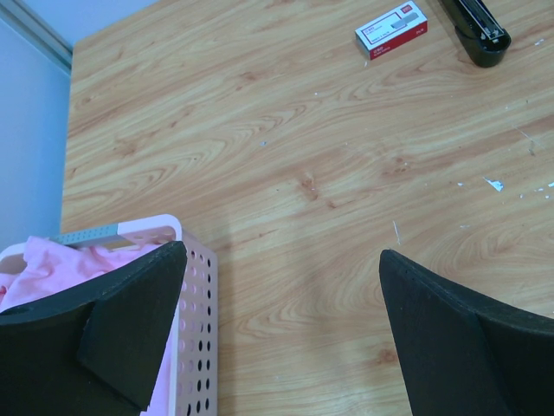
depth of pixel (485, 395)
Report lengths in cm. I'd estimate 7.1 cm.
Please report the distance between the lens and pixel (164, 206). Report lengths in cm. Around 39.5 cm.
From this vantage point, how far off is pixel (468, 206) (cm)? 29.3 cm, roughly.
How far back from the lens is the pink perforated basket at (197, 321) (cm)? Roughly 28.0 cm from the viewpoint.
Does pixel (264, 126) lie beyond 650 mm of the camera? No.
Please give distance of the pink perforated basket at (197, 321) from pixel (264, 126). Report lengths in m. The distance is about 0.226 m.
